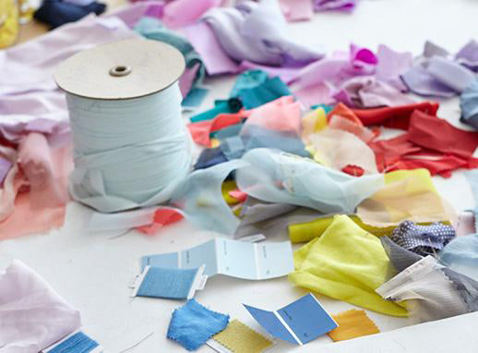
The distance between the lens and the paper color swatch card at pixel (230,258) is 25.1in.
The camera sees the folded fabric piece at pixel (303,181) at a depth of 26.3in.
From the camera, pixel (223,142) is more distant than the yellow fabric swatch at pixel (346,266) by 4.5in.
